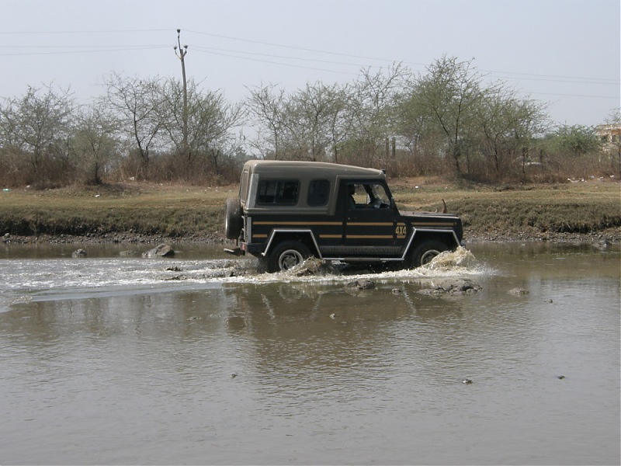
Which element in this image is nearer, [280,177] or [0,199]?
[280,177]

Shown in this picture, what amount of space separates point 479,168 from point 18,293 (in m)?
24.3

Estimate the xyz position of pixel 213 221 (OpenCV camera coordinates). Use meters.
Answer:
(-3.00, -0.35, 23.89)

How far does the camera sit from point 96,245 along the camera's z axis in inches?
878

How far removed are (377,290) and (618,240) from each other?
11.7 m

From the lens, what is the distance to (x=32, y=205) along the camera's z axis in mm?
24797

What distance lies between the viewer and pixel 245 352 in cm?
935

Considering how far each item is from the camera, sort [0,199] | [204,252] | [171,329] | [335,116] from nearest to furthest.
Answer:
[171,329]
[204,252]
[0,199]
[335,116]

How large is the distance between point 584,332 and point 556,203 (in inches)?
593

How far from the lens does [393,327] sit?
1071 centimetres

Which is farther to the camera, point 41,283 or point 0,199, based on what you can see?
point 0,199

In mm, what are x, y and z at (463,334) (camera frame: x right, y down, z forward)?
(2029, 1347, 10219)

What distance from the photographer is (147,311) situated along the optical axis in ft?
39.3

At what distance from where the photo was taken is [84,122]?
3438 centimetres

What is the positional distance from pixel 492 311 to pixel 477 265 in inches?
207

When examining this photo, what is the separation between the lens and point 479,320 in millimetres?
11133

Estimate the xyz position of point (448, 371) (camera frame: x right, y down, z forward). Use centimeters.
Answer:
(151, 152, 843)

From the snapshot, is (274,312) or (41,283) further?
(41,283)

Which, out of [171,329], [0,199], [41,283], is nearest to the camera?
[171,329]

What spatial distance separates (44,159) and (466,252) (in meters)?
21.9

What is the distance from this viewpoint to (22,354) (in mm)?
9328

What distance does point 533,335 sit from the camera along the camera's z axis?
33.1 ft

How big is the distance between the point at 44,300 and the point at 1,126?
22.6m
